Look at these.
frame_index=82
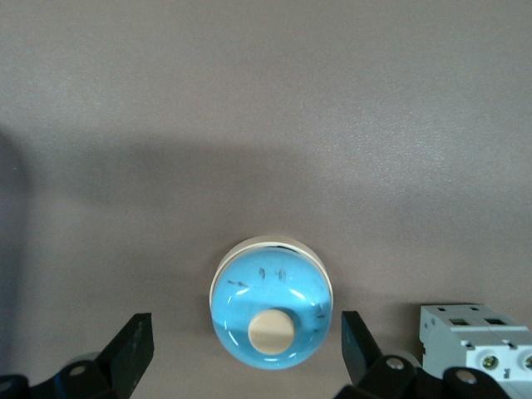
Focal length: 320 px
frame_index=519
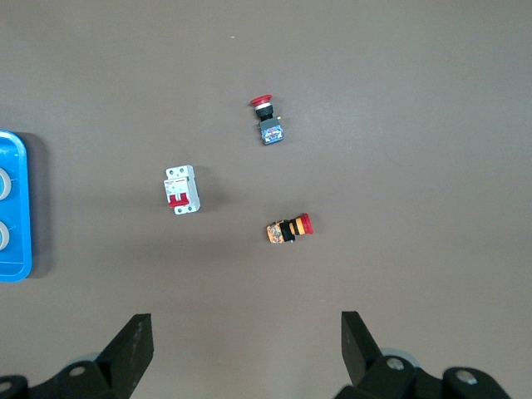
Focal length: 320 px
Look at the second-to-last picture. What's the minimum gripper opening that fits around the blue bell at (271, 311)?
2.2 in

